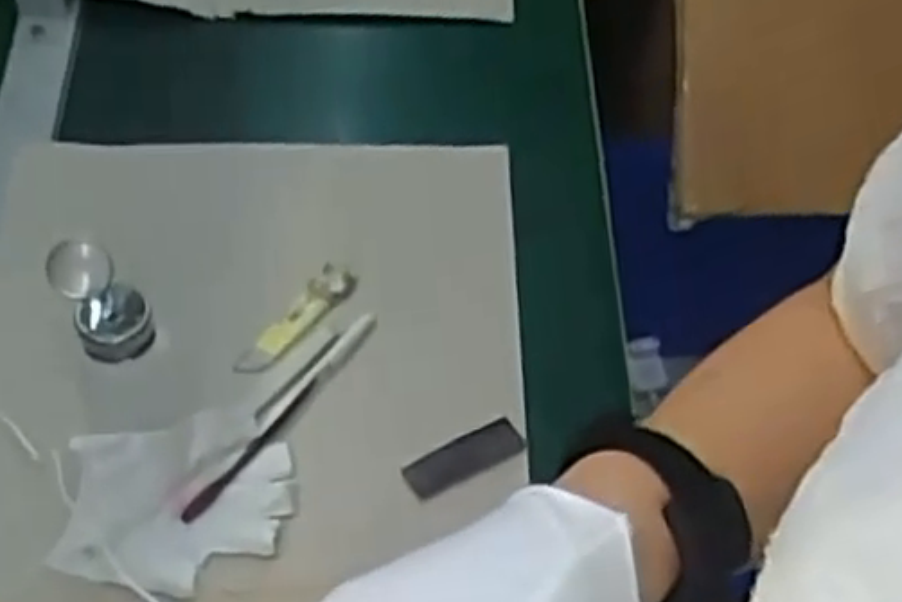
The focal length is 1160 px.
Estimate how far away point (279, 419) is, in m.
0.704
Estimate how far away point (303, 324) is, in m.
0.747
